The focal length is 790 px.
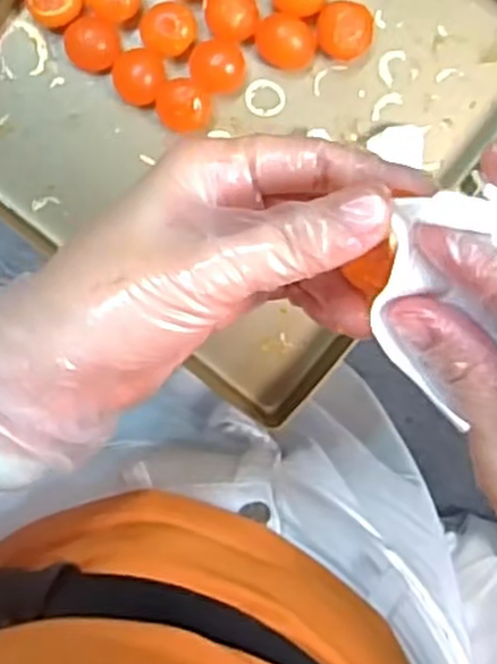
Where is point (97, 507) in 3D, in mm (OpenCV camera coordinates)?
(-77, 86, 413)

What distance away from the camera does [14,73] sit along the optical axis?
0.45m

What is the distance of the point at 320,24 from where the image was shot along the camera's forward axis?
0.43m

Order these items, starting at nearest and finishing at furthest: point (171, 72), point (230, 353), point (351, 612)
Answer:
point (351, 612) < point (171, 72) < point (230, 353)

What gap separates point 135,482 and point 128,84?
220 millimetres

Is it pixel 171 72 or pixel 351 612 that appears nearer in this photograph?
pixel 351 612

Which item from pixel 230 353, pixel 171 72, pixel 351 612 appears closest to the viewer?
pixel 351 612

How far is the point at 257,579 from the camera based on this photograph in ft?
1.25

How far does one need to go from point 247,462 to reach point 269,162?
0.822 feet

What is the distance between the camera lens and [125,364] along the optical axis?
0.741 feet

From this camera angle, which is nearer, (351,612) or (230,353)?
(351,612)

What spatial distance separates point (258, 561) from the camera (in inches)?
15.37

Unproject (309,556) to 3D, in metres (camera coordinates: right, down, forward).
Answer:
(0.027, 0.104, 0.412)

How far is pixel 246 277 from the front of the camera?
22.0 cm

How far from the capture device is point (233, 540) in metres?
0.40

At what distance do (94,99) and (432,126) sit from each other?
0.659 ft

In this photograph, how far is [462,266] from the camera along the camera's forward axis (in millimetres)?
210

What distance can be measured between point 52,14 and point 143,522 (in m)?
0.28

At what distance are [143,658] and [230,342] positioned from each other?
0.22 m

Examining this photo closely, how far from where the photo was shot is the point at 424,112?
46.3 centimetres

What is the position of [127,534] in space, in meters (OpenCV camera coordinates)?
(-0.059, 0.093, 0.394)

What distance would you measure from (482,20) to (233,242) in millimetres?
313
